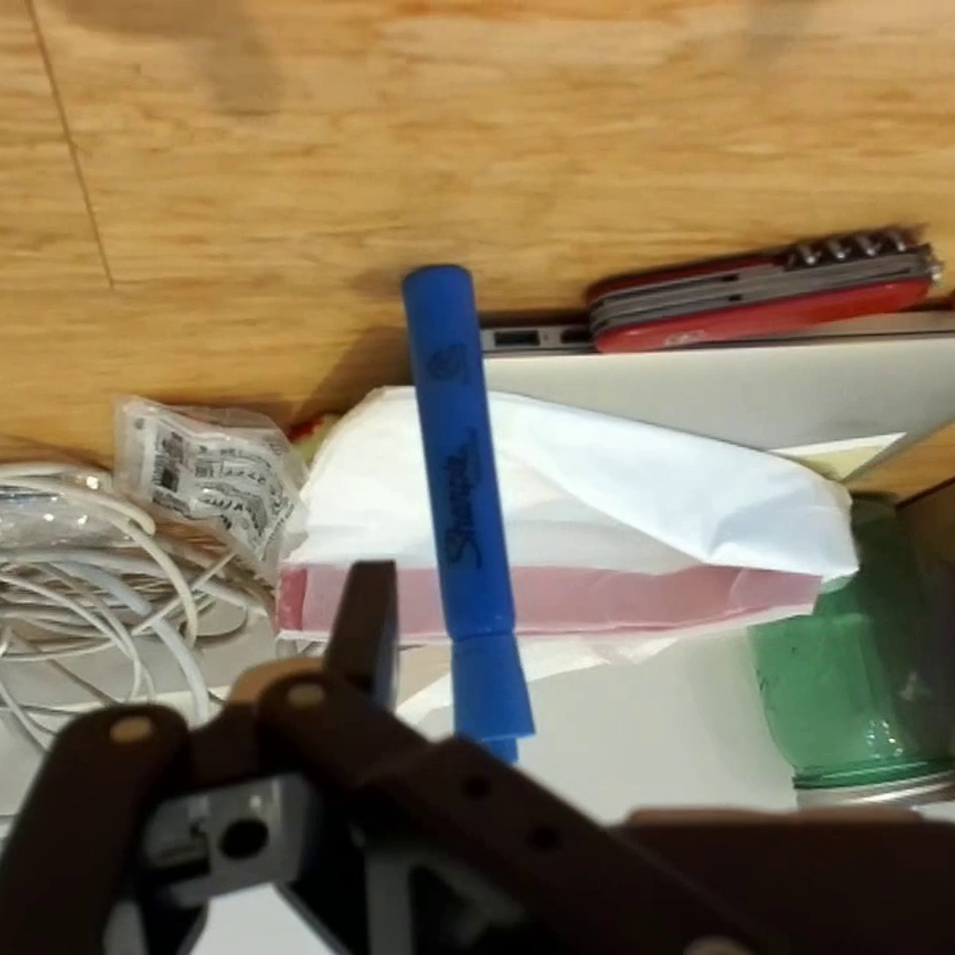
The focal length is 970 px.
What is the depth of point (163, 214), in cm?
20.2
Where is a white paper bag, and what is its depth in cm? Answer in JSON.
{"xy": [602, 490], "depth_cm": 32.4}
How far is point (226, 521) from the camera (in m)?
0.34
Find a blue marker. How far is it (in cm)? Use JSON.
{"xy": [460, 464], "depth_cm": 22.1}
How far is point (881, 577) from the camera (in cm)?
52.6
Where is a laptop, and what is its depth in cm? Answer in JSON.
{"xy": [748, 391], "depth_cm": 30.7}
